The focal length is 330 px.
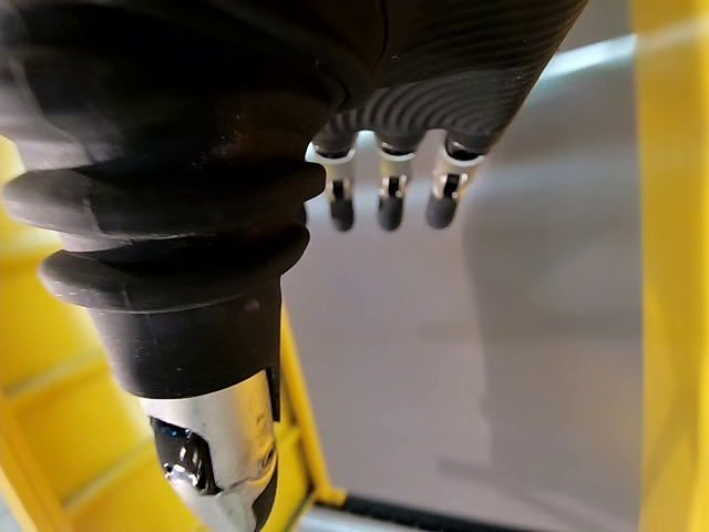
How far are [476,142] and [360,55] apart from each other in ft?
0.29

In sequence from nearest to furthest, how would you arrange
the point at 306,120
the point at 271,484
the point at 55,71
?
1. the point at 55,71
2. the point at 306,120
3. the point at 271,484

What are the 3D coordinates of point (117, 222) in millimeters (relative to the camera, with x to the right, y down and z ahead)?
(-35, -9, 50)

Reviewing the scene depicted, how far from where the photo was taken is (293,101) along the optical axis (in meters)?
0.06

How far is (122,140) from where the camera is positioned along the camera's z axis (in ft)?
0.15

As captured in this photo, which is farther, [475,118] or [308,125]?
[475,118]

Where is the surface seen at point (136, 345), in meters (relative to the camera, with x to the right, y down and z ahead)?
(-0.044, 0.014, 0.069)

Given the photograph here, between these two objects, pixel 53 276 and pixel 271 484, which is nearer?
pixel 53 276

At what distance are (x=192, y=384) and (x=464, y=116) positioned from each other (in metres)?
0.11

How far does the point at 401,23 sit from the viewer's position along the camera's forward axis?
0.06 metres

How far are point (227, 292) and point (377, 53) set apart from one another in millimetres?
54

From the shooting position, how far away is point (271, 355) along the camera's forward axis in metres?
0.08

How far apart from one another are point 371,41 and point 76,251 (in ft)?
0.22

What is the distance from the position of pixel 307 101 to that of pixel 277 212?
0.02 m

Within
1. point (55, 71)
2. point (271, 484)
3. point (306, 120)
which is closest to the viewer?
point (55, 71)

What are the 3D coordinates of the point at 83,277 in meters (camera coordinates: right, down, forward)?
(-0.047, 0.000, 0.059)

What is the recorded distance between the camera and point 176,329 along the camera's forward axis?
6.8 cm

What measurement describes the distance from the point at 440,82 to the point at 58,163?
8.7cm

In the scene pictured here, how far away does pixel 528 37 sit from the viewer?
0.08 m

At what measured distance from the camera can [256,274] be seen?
0.216 feet

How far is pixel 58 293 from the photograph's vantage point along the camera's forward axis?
0.06 metres

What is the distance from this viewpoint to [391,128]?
0.12 meters
